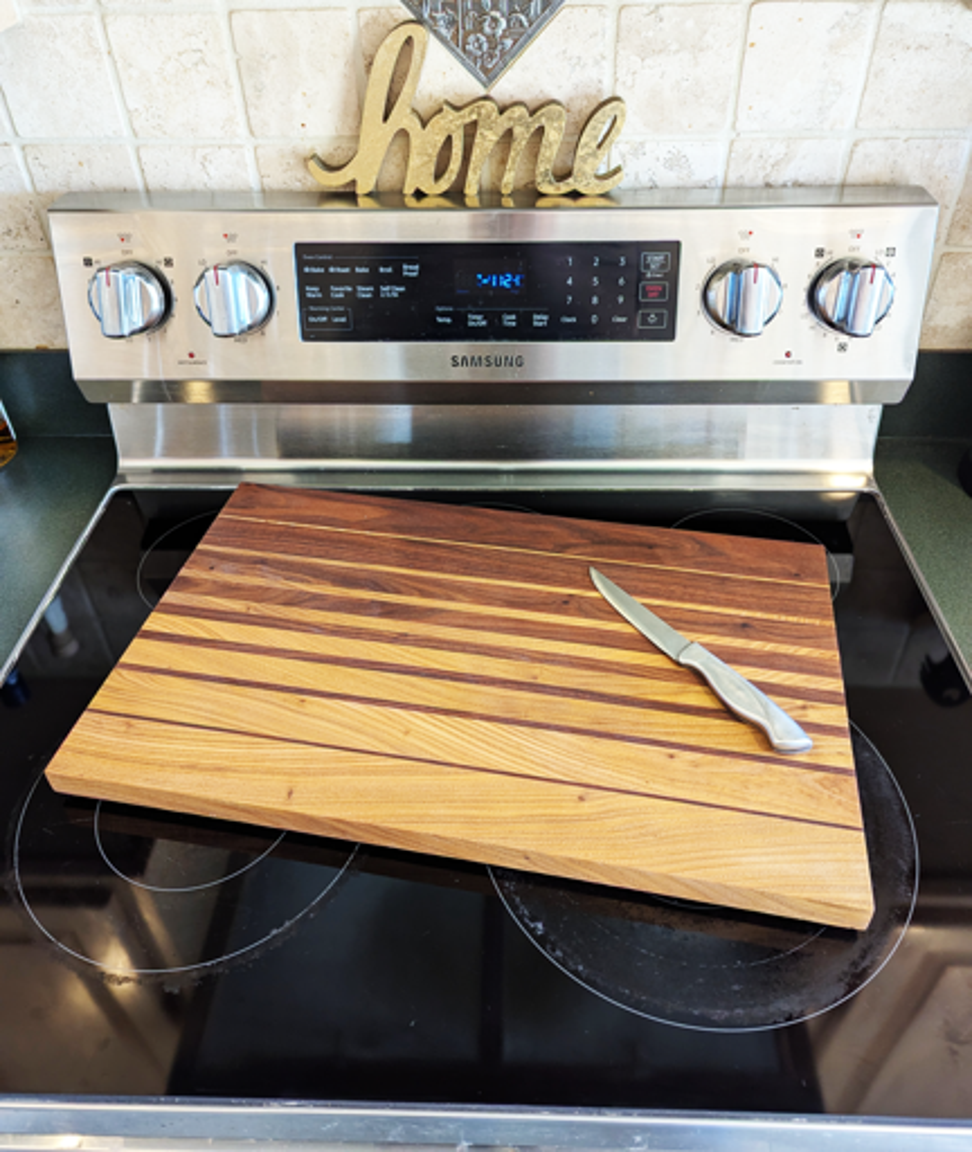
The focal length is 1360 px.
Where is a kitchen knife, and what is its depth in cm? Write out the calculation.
Pixel: (709, 669)
Edge pixels: (590, 572), (808, 750)
Apparent span = sqrt((808 - 590)**2 + (750 - 572)**2) = 281 px
True span ~ 21.1 cm
Depth = focal length * true span / apparent span = 1360 * 21.1 / 281 = 102.1 cm
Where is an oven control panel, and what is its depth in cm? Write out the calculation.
Pixel: (496, 298)
Edge pixels: (64, 298), (921, 298)
Apparent span = 921 - 64 = 857 px
True span ~ 74.7 cm
Depth = focal length * true span / apparent span = 1360 * 74.7 / 857 = 118.5 cm
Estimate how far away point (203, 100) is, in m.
1.19
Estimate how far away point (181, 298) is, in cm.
119.8
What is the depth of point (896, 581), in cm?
119.3
